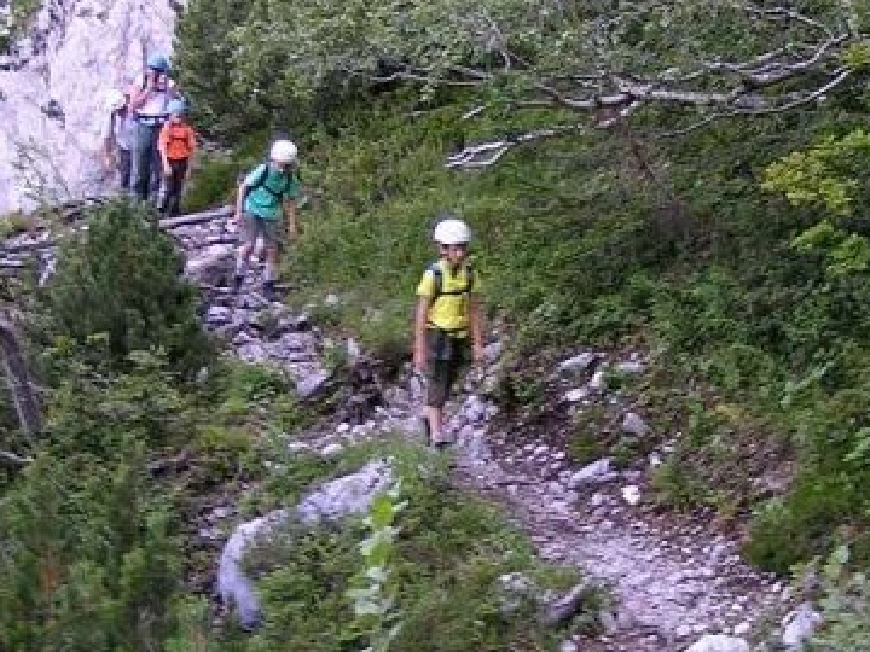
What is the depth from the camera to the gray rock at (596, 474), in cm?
919.1
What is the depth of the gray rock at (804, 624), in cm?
671.7
